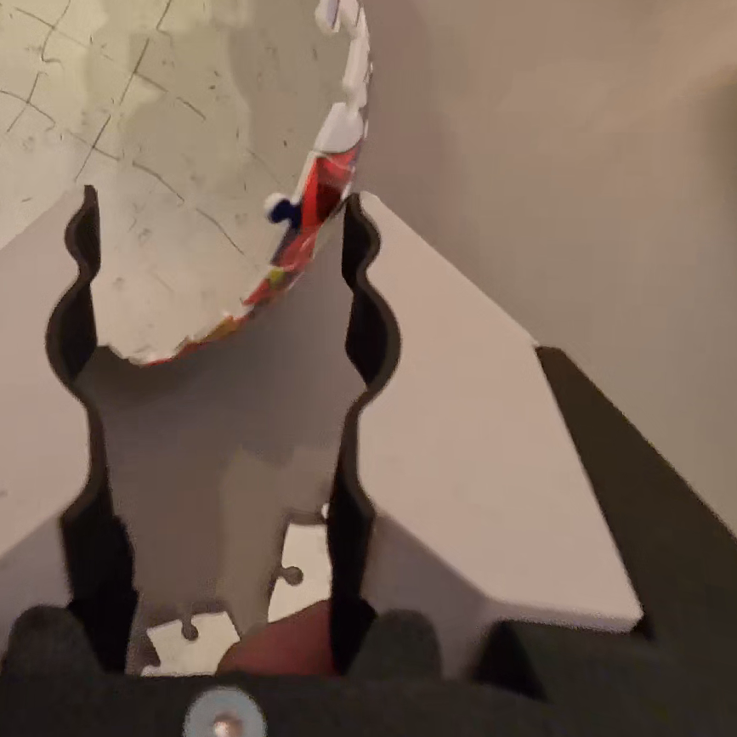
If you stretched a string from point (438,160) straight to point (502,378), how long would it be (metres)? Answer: approx. 0.133 metres
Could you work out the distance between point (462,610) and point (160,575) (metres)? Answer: approx. 0.170 metres
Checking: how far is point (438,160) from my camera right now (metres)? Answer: approx. 0.210 metres
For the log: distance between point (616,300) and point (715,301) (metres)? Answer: approx. 0.023 metres
